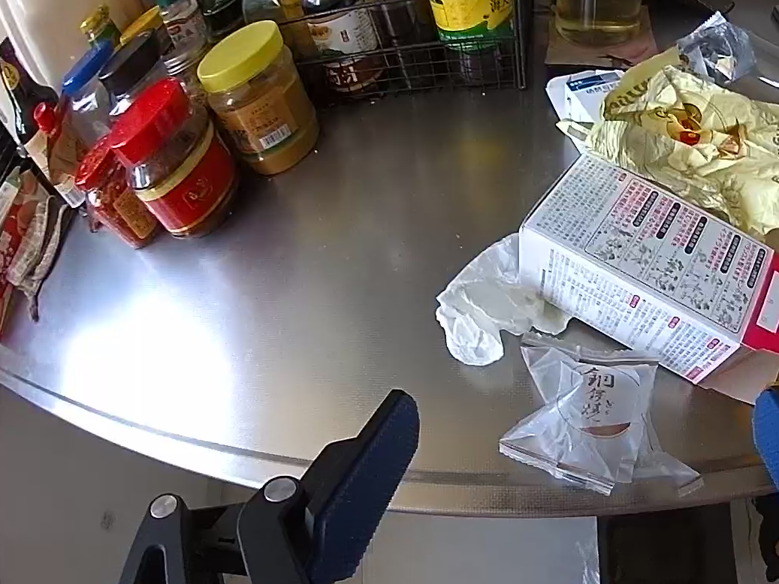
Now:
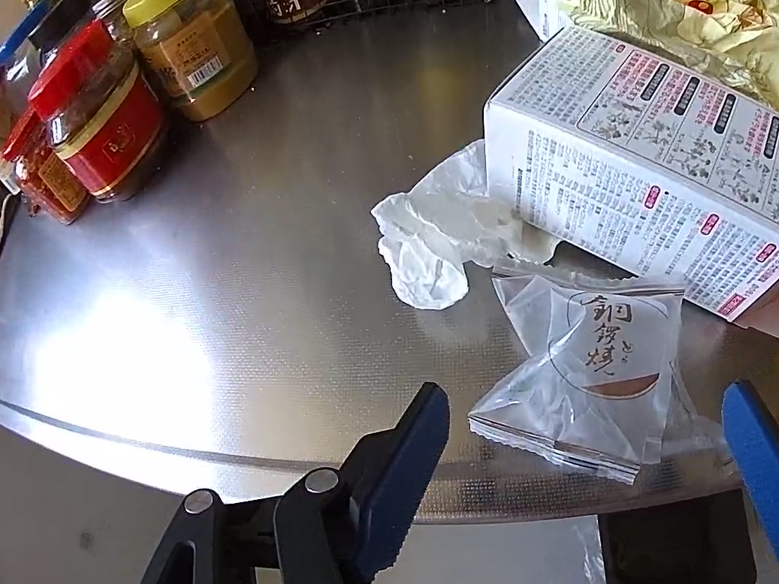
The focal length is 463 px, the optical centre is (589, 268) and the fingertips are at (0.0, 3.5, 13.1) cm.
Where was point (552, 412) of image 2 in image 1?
[557, 443]
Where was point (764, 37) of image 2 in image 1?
[737, 165]
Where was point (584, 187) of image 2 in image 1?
[588, 288]
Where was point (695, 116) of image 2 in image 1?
[672, 239]
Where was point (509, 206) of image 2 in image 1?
[535, 290]
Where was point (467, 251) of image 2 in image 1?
[503, 326]
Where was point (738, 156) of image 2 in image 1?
[699, 272]
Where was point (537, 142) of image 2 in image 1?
[556, 256]
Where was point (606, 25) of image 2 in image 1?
[611, 162]
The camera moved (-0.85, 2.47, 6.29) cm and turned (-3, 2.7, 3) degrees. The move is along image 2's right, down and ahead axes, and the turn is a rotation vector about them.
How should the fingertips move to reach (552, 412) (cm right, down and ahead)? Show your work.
Match in image 1: (557, 443)
Lens distortion: small
With the camera's turn undone = (557, 443) rotated by (3, -2.7, -3) degrees = (544, 418)
Parallax in x = 544 - 552 = -8 px, too small to triangulate
Estimated depth ≈ 13.2 cm
Right of the camera ≈ -1.1 cm
Down from the camera ≈ 4.3 cm
From the fingertips = (right, down, depth) - fingertips = (-1.1, 4.3, 13.2) - (0.0, 3.5, 13.1) = (-1.1, 0.8, 0.1) cm
Between the fingers? yes
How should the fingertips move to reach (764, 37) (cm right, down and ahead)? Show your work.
Match in image 1: (737, 165)
Lens distortion: too large to triangulate
Estimated depth ≈ 15.7 cm
Right of the camera ≈ 6.9 cm
Down from the camera ≈ -9.1 cm
From the fingertips = (right, down, depth) - fingertips = (6.9, -9.1, 15.7) - (0.0, 3.5, 13.1) = (6.9, -12.6, 2.6) cm
Between the fingers? no
